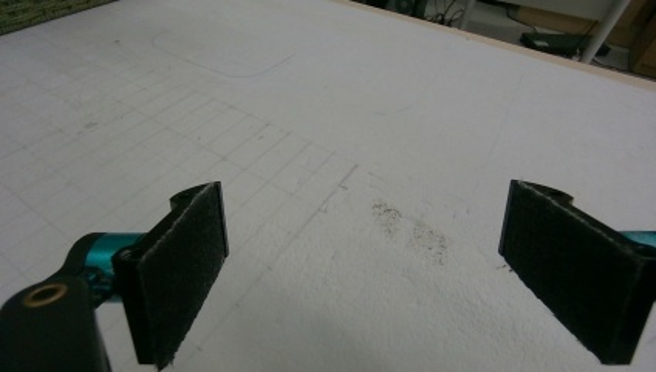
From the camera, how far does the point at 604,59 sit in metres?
1.844

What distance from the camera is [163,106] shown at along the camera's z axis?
0.873ft

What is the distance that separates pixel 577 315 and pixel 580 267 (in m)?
0.011

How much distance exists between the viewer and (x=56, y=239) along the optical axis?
178 mm

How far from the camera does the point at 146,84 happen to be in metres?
0.287

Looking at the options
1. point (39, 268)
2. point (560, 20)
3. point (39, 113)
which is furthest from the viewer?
point (560, 20)

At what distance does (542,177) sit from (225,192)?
8.34 inches

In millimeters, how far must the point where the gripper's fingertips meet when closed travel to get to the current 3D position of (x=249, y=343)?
84

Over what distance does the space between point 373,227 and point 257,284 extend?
0.072m

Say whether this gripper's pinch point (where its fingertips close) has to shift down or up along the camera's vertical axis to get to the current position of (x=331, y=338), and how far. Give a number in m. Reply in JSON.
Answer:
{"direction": "down", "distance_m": 0.062}

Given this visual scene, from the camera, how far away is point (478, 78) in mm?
321

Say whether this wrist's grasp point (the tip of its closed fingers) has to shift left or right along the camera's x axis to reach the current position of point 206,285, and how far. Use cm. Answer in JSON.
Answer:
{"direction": "left", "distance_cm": 4.1}

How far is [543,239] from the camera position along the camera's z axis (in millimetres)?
80

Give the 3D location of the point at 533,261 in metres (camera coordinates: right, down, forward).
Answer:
(0.052, 0.019, 0.084)

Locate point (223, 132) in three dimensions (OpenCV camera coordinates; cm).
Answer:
(-7.6, -3.9, 24.7)

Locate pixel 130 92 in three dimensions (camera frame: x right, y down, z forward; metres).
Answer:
(-0.164, -0.077, 0.278)

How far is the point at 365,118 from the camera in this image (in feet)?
0.876

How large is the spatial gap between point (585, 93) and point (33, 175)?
1.458 feet

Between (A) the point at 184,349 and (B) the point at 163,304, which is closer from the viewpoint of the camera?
(B) the point at 163,304

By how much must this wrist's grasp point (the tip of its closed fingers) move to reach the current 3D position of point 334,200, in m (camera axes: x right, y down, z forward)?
(-0.004, 0.003, 0.095)

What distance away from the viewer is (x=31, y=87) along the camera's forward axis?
27.6 cm

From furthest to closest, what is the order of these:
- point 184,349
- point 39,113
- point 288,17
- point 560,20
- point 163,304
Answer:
point 560,20, point 288,17, point 39,113, point 184,349, point 163,304

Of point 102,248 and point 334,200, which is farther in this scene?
point 334,200

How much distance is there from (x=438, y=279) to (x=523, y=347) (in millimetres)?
46

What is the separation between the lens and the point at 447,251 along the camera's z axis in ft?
0.606

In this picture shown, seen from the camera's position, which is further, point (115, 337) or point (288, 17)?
point (288, 17)

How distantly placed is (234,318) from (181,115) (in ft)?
0.559
